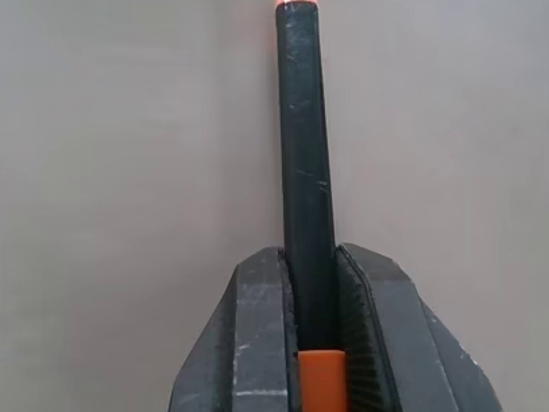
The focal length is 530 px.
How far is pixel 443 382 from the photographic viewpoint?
62 millimetres

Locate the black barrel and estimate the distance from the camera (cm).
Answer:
(306, 146), 10.2 cm

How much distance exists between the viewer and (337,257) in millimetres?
94

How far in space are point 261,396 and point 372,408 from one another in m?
0.01

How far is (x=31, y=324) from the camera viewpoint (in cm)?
8.9

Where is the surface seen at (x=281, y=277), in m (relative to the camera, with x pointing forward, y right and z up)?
(0.078, 0.001, -0.011)

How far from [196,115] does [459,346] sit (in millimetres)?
72

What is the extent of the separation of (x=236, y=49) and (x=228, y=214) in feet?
0.14

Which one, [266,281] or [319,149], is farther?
[319,149]

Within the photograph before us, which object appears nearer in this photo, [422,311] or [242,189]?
[422,311]

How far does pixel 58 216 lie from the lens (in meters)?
0.10

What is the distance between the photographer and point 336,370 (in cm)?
8.1

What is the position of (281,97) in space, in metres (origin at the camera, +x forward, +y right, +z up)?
(0.112, 0.001, 0.022)

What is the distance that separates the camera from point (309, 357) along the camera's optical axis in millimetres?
81

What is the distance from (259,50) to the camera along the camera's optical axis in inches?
4.85

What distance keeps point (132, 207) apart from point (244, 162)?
0.079ft

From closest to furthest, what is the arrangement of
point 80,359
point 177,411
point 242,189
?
point 177,411
point 80,359
point 242,189

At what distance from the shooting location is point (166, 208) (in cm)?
10.3
